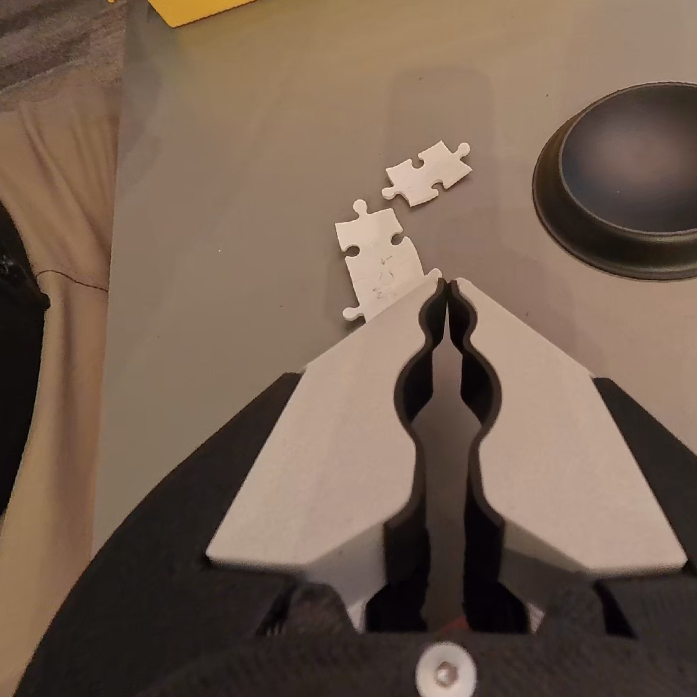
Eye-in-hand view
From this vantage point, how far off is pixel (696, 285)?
Roughly 5.8 inches from the viewpoint.

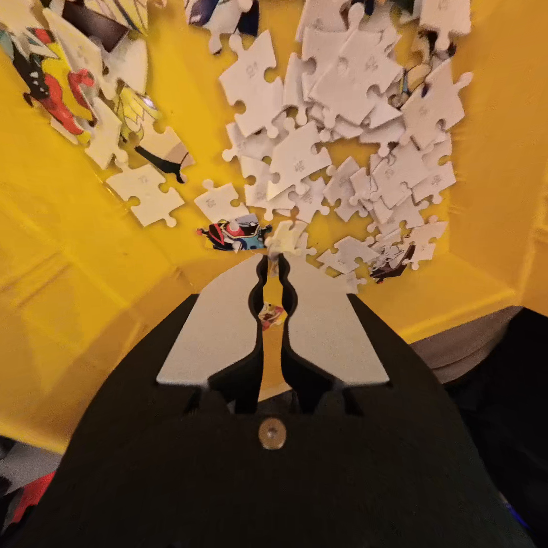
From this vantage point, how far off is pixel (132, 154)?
Roughly 4.4 inches from the viewpoint.

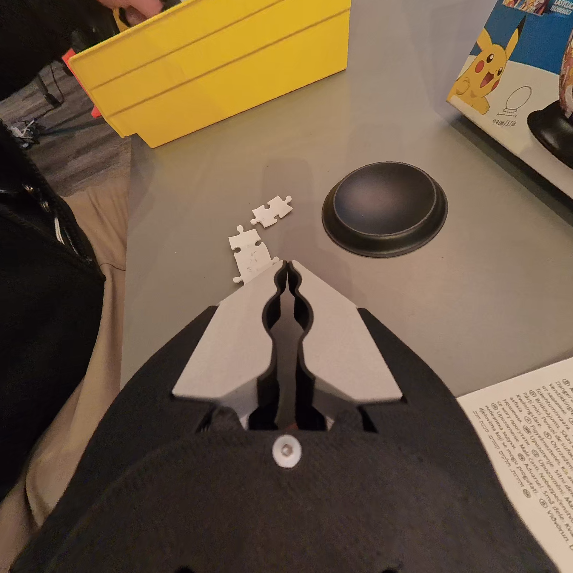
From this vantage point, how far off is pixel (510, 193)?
Roughly 6.6 inches from the viewpoint.

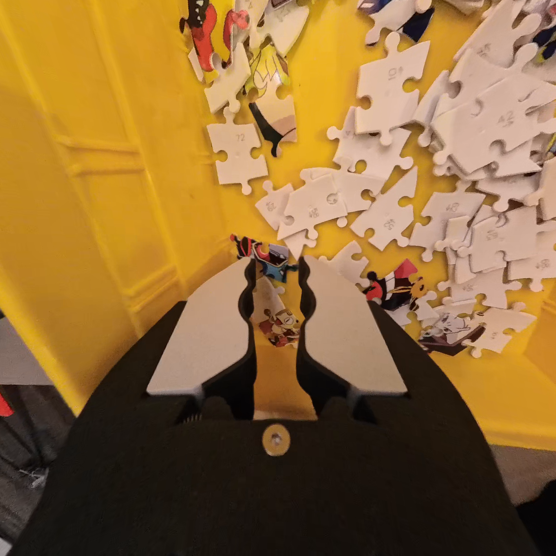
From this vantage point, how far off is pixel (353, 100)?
Roughly 4.2 inches from the viewpoint.

